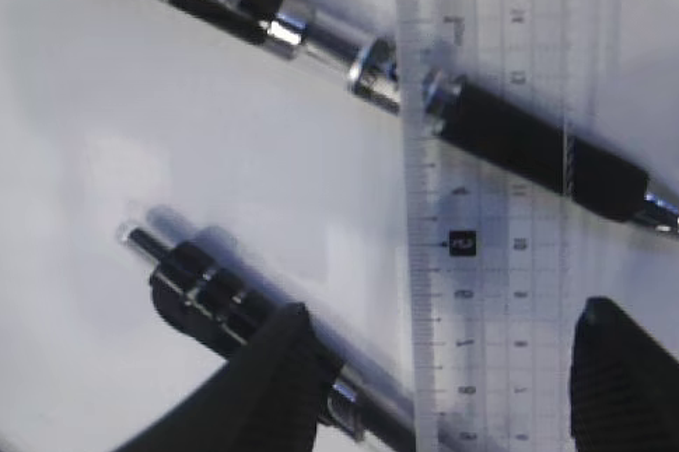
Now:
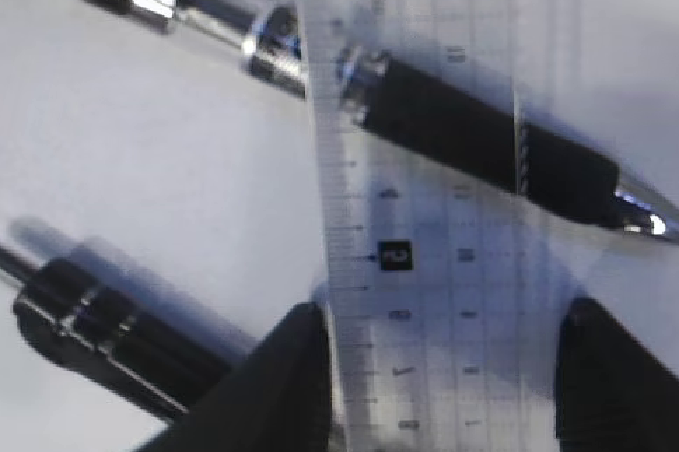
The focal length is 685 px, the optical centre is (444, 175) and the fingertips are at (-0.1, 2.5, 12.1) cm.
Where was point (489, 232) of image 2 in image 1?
[540, 225]
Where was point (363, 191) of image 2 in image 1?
[439, 188]
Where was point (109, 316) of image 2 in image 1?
[225, 291]
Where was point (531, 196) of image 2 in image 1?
[575, 197]
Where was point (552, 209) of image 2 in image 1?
[591, 209]
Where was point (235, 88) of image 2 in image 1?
[339, 105]
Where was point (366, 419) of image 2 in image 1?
[431, 384]
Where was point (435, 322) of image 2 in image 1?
[492, 301]
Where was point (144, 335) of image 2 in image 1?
[251, 308]
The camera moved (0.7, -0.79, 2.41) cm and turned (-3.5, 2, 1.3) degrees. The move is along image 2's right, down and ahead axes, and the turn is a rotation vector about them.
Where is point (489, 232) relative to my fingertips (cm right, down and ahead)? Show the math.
Same point in image 1: (540, 225)
Lens distortion: small
Corrected for the turn = (540, 225) rotated by (3.5, -2, -1.3) degrees = (516, 181)
Parallax in y = 181 - 232 = -51 px
Pixels from centre = 181 - 175 = 6 px
Depth = (focal length * move down - pixels from centre * move ahead) / parallax = (685 * (-0.79) - 6 * 2.41) / (-51) = (-541.15 - 14.46) / (-51) = -555.61 / (-51) = 10.9 cm
Right of the camera = (x - centre x) * depth / focal length = (489 - 444) * 10.9 / 685 = 0.7 cm
Down from the camera = (y - centre y) * depth / focal length = (232 - 175) * 10.9 / 685 = 0.9 cm
Offset = (right, down, depth) - fingertips = (0.7, 0.9, 10.9) - (-0.1, 2.5, 12.1) = (0.8, -1.6, -1.2) cm
Between the fingers? no
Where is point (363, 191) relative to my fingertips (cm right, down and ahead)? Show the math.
Same point in image 1: (439, 188)
Lens distortion: small
Corrected for the turn = (439, 188) rotated by (3.5, -2, -1.3) degrees = (415, 147)
Parallax in x = 415 - 363 = 52 px
Pixels from centre = 415 - 444 = -29 px
Depth = (focal length * move right - pixels from centre * move ahead) / parallax = (685 * 0.7 - (-29) * 2.41) / 52 = (479.5 - (-69.89)) / 52 = 549.39 / 52 = 10.6 cm
Right of the camera = (x - centre x) * depth / focal length = (363 - 444) * 10.6 / 685 = -1.3 cm
Down from the camera = (y - centre y) * depth / focal length = (191 - 175) * 10.6 / 685 = 0.2 cm
Offset = (right, down, depth) - fingertips = (-1.3, 0.2, 10.6) - (-0.1, 2.5, 12.1) = (-1.2, -2.3, -1.5) cm
Between the fingers? no
